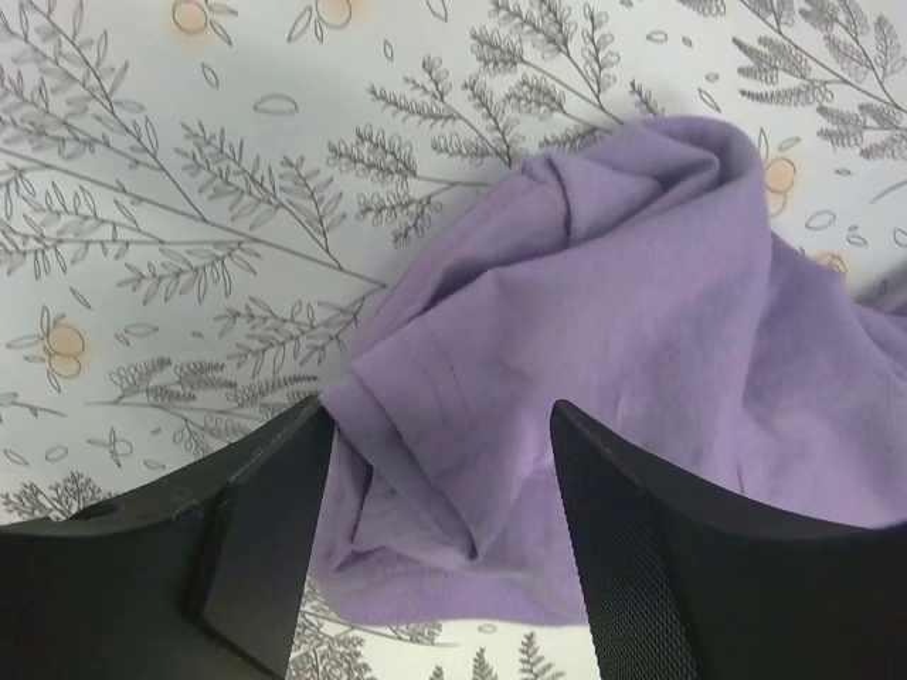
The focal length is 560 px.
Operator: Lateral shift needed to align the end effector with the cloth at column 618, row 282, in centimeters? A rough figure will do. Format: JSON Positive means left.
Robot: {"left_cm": -5}
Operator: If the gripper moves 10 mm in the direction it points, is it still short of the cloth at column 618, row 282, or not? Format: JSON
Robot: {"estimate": true}
